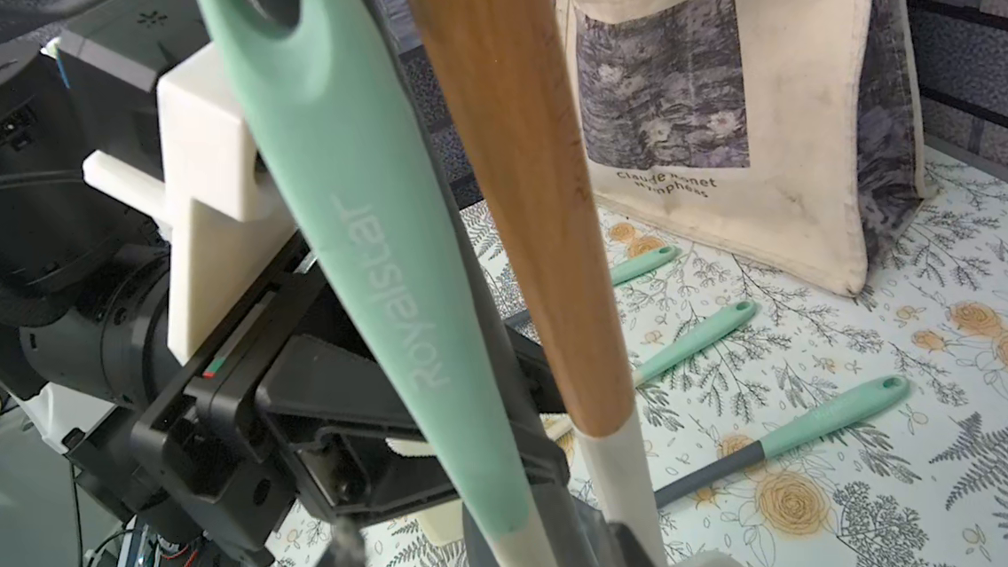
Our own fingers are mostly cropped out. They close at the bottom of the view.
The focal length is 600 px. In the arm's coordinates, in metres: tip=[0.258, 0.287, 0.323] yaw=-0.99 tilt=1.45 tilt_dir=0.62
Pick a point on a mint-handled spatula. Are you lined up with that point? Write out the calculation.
Mint-handled spatula: at (351, 197)
Going straight down, the gripper lands: below the picture
Gap right in the picture ≈ -0.001 m
Gap up in the picture ≈ 0.017 m
Picture right, in the arm's axes = (cos(yaw), sin(yaw)) = (cos(-0.99), sin(-0.99)) = (0.549, -0.836)
Picture up, in the arm's axes = (-sin(yaw), cos(yaw)) = (0.836, 0.549)
Move = gap right × picture right + gap up × picture up = -0.001 × (0.549, -0.836) + 0.017 × (0.836, 0.549) = (0.014, 0.010) m
New position = tip + move = (0.258, 0.287) + (0.014, 0.010) = (0.272, 0.297) m
Distance to move = √(0.014² + 0.010²) = 0.017 m
Lined up (within 0.02 m)? 0.017 < 0.02, so yes
